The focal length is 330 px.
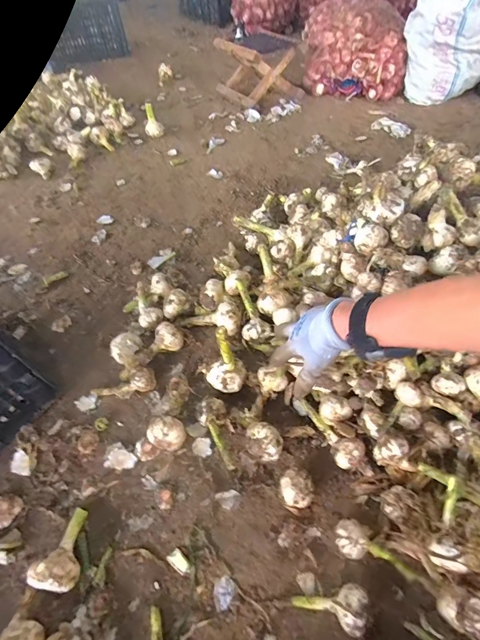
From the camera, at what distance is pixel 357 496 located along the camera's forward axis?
480 mm

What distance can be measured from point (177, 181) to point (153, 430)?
0.785 m

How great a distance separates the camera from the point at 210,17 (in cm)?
203.2

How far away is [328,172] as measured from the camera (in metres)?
1.022

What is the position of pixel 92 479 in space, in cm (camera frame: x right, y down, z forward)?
(-22.8, 24.6, 51.2)

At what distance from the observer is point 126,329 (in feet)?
2.232

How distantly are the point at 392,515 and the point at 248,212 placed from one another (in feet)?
2.487

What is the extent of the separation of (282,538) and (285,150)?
109.9 cm

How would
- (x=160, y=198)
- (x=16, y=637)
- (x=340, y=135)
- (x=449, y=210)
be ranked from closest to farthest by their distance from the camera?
(x=16, y=637)
(x=449, y=210)
(x=160, y=198)
(x=340, y=135)

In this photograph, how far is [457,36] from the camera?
1.142m

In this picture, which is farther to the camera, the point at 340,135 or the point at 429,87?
the point at 429,87

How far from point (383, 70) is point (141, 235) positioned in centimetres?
116.9

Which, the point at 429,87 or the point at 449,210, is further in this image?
the point at 429,87

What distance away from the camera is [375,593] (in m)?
0.423

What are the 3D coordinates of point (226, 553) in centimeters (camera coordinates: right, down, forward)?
(-1.9, 31.6, 44.9)

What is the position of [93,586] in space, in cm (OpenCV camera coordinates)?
(-19.0, 34.7, 43.0)

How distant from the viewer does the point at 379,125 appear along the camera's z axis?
1.188m

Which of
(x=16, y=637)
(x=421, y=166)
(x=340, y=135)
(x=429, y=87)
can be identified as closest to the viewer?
(x=16, y=637)

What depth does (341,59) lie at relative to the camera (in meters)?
1.267

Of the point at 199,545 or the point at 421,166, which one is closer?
the point at 199,545

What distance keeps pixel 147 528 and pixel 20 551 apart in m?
0.175

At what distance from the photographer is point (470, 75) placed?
129.2 cm

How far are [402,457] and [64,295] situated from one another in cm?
72.0
